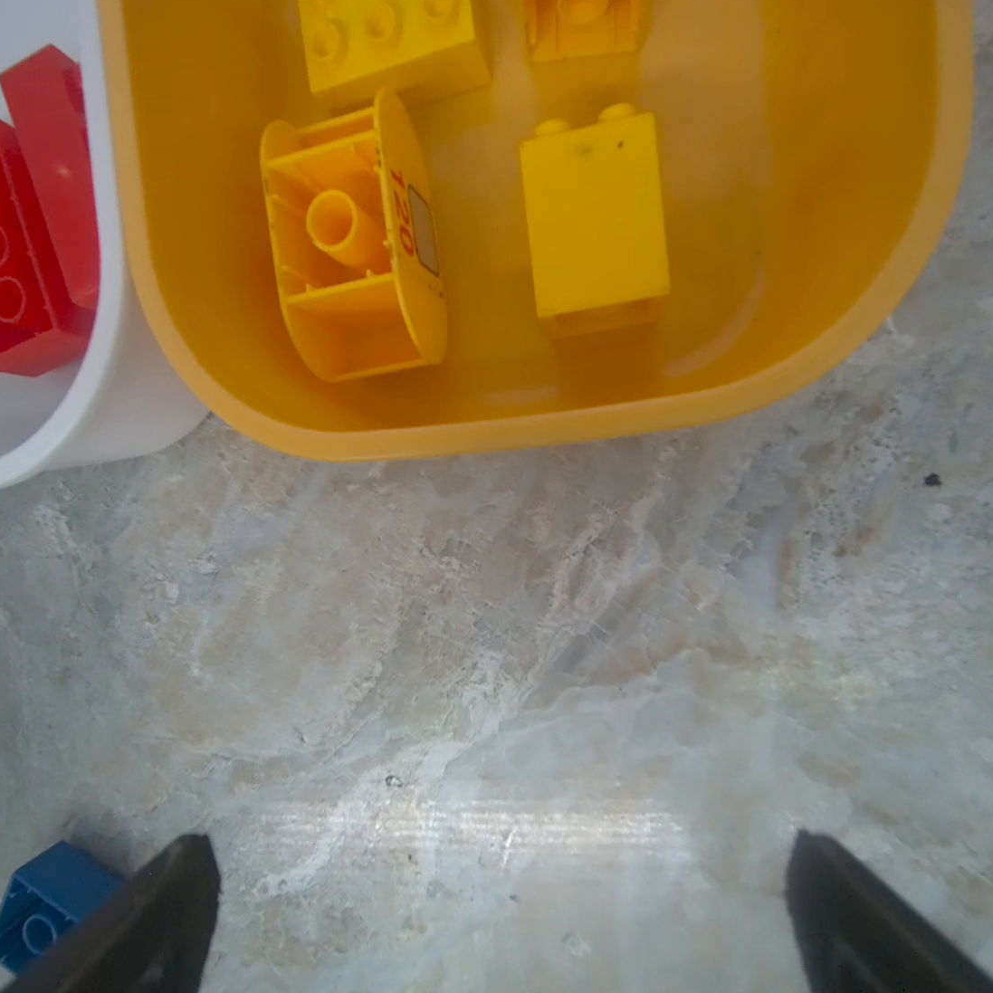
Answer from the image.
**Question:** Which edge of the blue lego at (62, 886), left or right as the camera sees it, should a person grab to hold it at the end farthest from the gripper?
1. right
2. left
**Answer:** 2

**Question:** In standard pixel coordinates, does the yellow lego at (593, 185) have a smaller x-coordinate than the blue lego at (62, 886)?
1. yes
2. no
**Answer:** 2

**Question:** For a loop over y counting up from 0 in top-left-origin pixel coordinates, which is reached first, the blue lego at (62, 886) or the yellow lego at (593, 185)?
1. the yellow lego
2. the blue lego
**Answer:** 1

